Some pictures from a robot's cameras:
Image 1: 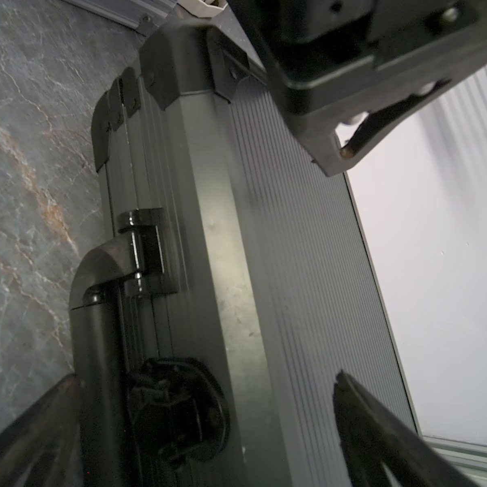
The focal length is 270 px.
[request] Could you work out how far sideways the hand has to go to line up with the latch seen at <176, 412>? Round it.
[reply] left 1 cm
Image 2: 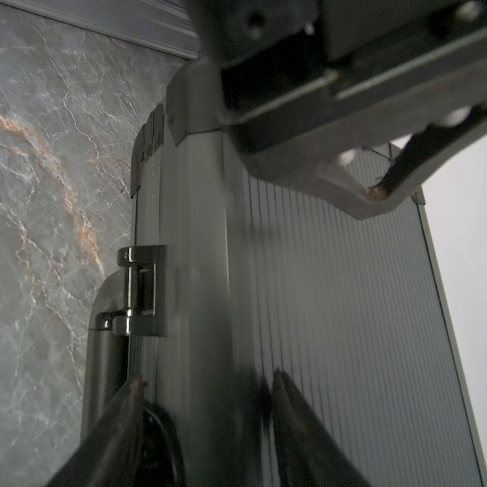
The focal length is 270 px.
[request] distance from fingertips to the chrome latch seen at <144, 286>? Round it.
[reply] about 5 cm
